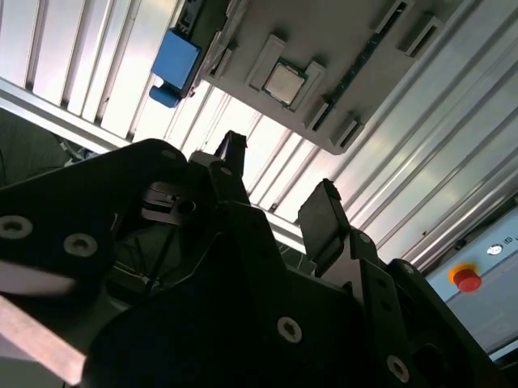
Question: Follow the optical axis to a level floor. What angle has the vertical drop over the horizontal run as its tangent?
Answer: 58°

